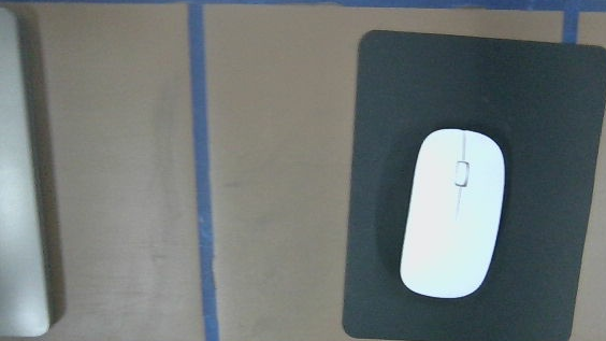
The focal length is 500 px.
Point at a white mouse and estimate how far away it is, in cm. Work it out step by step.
Position in the image: (457, 195)
Opposite edges: (441, 297), (467, 130)
Apparent span = √((467 − 441)² + (297 − 130)²) = 169 px
True span ≈ 11.2 cm
Distance from the camera = focal length × true span ÷ apparent span = 500 × 11.2 ÷ 169 = 33.1 cm
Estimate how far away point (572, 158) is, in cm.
33.5
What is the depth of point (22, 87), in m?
0.311
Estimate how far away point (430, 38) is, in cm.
31.8
